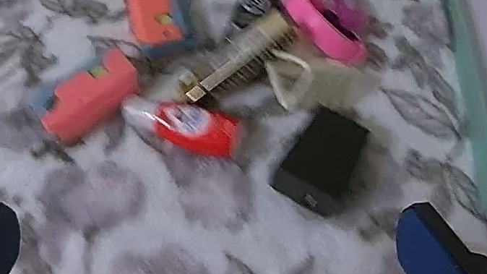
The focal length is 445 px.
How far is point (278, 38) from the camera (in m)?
0.27
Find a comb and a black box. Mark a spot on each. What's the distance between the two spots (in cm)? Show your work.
Comb: at (243, 65), depth: about 27.2 cm
Black box: at (322, 163), depth: about 23.3 cm
Difference across the image: about 6.8 cm
Depth difference = 27.2 - 23.3 = 3.9 cm
Distance = sqrt(difference across the image^2 + depth difference^2) = sqrt(6.8^2 + 3.9^2) = 7.8 cm
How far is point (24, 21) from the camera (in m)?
0.35
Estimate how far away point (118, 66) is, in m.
0.29
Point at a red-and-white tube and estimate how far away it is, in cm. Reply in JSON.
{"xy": [192, 126], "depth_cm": 26.2}
